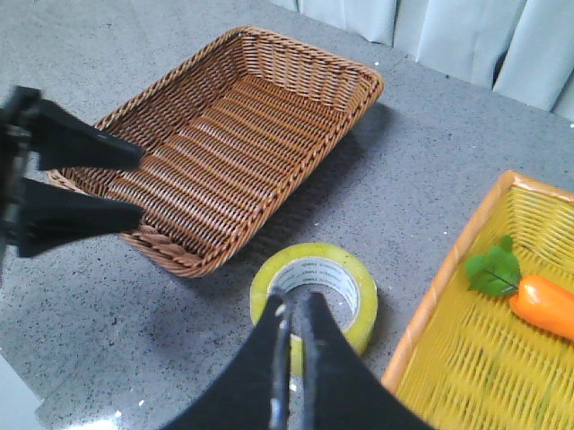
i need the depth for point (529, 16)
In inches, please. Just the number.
19.6
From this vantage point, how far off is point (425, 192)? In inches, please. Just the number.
19.8
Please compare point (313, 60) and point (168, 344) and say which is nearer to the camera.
point (168, 344)
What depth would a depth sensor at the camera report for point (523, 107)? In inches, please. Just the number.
22.7
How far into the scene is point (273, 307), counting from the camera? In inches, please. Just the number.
4.0
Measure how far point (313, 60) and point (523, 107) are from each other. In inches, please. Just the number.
11.0
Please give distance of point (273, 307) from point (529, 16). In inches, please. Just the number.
21.1
